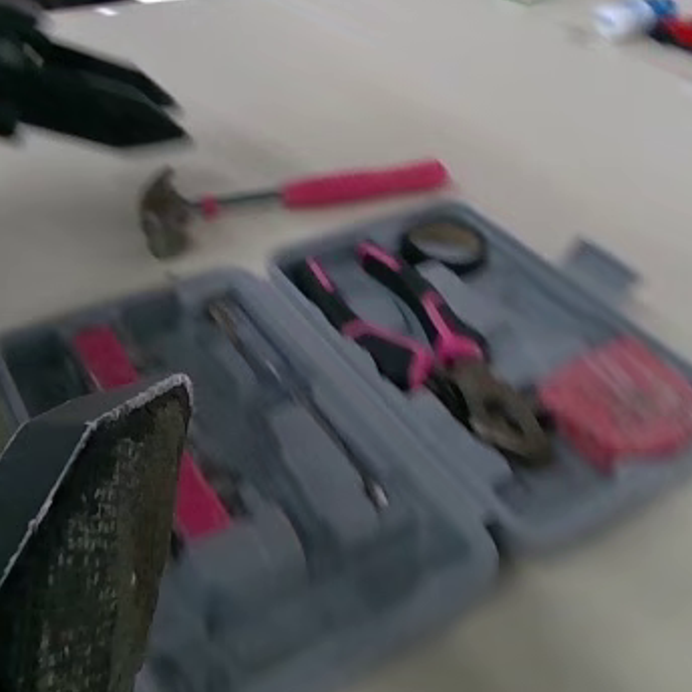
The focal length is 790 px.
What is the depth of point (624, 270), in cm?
36.5
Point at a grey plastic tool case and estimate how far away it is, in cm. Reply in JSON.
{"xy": [250, 642], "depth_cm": 23.7}
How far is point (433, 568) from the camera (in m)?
0.254
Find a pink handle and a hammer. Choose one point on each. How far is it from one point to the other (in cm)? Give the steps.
Pink handle: at (423, 176), depth ≈ 46.4 cm
Hammer: at (169, 212), depth ≈ 42.2 cm
Gap in the image plane ≈ 14.1 cm
Depth gap = 46.4 − 42.2 = 4.2 cm
Distance = √(gap in the image plane² + depth gap²) = √(14.1² + 4.2²) = 14.7 cm
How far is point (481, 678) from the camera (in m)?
0.239
